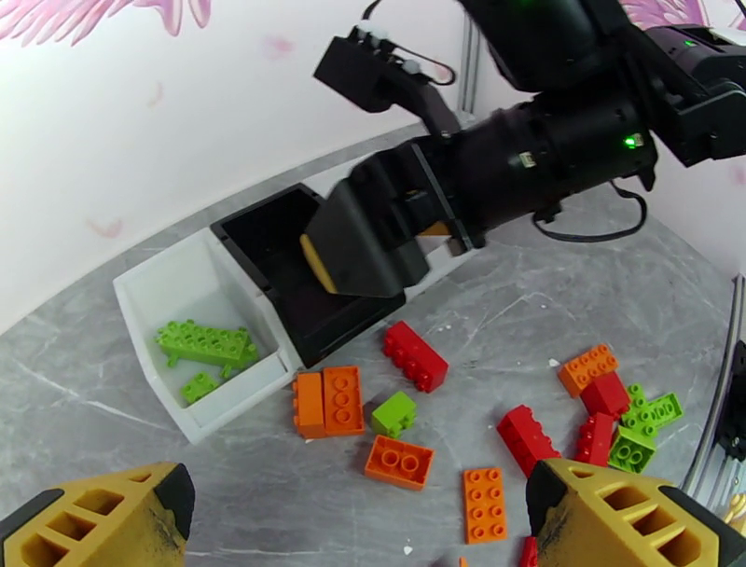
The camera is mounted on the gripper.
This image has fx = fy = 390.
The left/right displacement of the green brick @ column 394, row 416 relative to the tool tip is 2.5 cm right.
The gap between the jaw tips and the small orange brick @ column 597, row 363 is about 34.4 cm.
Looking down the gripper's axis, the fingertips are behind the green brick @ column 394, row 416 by 16.6 cm.
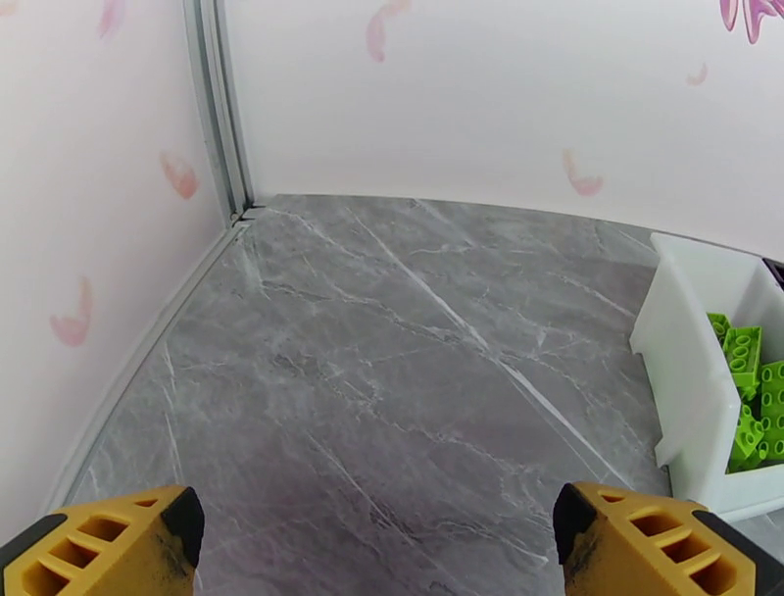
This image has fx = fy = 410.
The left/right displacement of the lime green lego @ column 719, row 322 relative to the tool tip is 26.3 cm right.
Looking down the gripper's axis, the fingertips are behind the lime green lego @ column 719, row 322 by 14.3 cm.
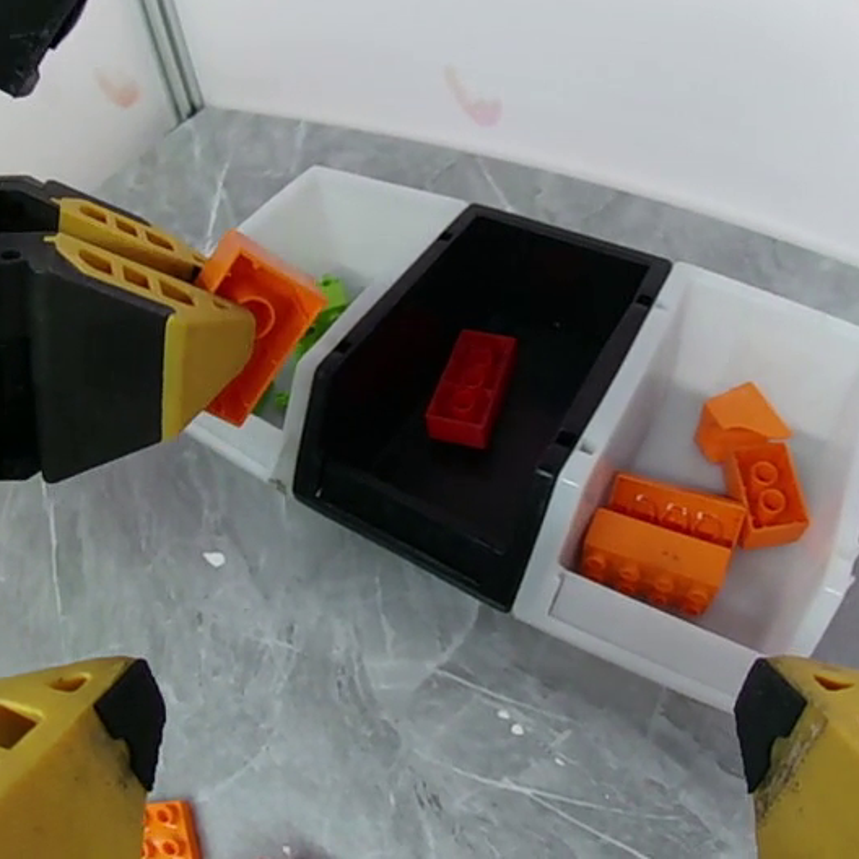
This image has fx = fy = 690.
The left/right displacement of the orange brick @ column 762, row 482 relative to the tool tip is 15.0 cm right.
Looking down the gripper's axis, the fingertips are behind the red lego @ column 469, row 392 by 25.5 cm.
